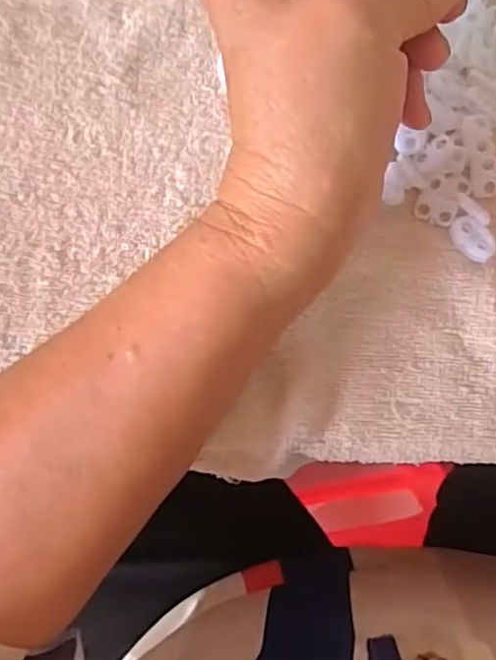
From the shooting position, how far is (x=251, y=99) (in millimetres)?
186

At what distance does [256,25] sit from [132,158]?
0.418 ft

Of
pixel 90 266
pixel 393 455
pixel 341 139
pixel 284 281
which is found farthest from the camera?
pixel 90 266

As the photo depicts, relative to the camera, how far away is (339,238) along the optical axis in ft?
0.653

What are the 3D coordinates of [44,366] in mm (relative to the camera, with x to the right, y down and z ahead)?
(-67, 12, 215)

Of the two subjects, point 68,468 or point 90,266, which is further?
point 90,266

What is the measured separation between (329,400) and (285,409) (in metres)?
0.019

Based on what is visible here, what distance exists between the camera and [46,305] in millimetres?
283

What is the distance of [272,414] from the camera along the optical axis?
0.263 metres

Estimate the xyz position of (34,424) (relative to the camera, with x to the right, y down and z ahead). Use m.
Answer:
(-0.069, 0.031, 0.212)

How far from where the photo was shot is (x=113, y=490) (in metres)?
0.216

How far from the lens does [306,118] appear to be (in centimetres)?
17.9

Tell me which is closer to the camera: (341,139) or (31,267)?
(341,139)

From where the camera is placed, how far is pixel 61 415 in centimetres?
21.0

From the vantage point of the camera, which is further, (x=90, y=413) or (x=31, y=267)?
(x=31, y=267)

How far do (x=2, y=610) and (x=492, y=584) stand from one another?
24.2cm

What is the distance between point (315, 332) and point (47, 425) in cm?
11.2

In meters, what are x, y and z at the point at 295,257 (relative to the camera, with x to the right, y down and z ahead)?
(0.015, -0.023, 0.196)

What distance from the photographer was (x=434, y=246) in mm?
272

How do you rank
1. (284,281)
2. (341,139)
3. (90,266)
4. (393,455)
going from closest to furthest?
(341,139)
(284,281)
(393,455)
(90,266)

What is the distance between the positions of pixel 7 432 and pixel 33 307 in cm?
8.3

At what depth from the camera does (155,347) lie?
20.3cm

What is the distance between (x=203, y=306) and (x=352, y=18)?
0.094m
